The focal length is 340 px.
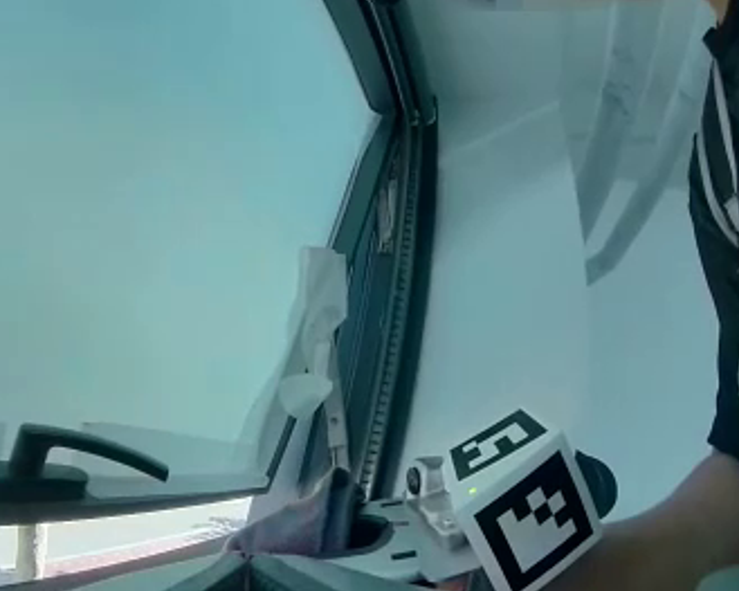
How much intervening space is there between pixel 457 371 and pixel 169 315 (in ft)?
1.390

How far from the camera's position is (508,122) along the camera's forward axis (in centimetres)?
67.9

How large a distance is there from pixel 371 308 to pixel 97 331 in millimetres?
417

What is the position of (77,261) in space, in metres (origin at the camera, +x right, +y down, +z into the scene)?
(-0.222, -0.042, 0.207)

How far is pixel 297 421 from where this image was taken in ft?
1.703

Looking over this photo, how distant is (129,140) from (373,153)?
0.479 m

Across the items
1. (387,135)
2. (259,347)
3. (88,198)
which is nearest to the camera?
(88,198)

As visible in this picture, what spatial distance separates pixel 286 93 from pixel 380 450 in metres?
0.516

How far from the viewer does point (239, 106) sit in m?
0.368

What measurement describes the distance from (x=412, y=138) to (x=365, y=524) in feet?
2.216

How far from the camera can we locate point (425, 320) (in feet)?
1.958

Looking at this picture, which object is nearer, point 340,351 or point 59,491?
point 59,491

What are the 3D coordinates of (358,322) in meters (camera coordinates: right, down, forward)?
(-0.017, 0.043, 0.571)

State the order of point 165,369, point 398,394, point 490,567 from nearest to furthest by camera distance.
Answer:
point 490,567, point 165,369, point 398,394

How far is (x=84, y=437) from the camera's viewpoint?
0.173m

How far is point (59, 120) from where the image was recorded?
7.23 inches

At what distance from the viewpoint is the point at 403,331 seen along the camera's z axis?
546 mm

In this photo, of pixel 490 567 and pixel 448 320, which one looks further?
pixel 448 320

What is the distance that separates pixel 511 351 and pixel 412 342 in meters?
0.149

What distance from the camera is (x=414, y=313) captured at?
1.920 ft

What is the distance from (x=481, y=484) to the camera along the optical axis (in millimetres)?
151

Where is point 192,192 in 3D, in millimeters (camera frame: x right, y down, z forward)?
(-170, -114, 320)

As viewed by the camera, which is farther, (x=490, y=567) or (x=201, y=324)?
(x=201, y=324)
